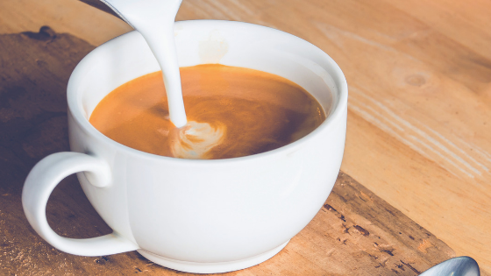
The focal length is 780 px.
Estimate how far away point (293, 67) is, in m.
0.353
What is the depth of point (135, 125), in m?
0.333
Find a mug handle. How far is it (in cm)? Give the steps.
Pixel: (43, 192)
Edge pixels: (42, 159), (101, 255)
Size in pixels = √((101 - 42)² + (255 - 159)²) = 113 px
Physical size ≈ 4.0 cm
Distance from the camera = focal length × physical size / size in pixels = 780 × 4.0 / 113 = 27.6 cm
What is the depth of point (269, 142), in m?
0.325
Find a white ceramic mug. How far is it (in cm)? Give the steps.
Pixel: (195, 188)
Edge pixels: (24, 207), (345, 117)
Size in pixels = √((345 - 24)² + (207 - 117)²) = 333 px
Physical size ≈ 12.2 cm
Distance from the camera = focal length × physical size / size in pixels = 780 × 12.2 / 333 = 28.6 cm
